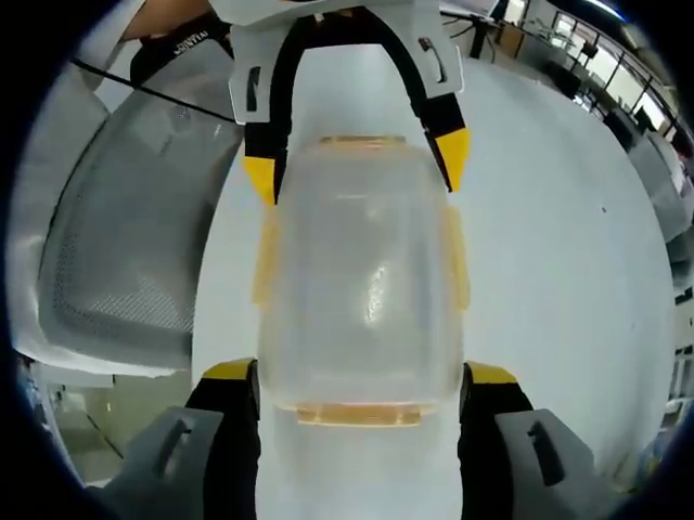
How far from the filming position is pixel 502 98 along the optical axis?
0.294 metres

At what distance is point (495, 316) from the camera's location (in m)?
0.173

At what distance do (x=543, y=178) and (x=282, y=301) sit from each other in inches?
13.94

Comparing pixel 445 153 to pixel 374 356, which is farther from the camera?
pixel 374 356

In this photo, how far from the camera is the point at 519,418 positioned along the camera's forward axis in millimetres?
49

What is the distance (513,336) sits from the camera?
0.544ft

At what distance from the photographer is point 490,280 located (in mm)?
184

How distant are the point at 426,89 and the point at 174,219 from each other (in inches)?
10.91

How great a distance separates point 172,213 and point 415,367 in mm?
295

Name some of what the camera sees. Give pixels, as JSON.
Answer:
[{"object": "table", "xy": [554, 271]}, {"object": "chair", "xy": [125, 249]}]

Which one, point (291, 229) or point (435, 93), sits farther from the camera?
point (291, 229)

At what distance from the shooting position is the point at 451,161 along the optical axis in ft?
0.380

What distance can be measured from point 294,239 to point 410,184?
4.17 inches

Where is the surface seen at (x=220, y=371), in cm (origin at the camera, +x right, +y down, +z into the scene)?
(-5.9, 4.7, 8.1)

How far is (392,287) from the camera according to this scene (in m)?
0.167

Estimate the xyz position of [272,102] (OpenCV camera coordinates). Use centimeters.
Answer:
(-4.4, -8.6, 9.4)

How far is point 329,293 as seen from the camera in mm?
167
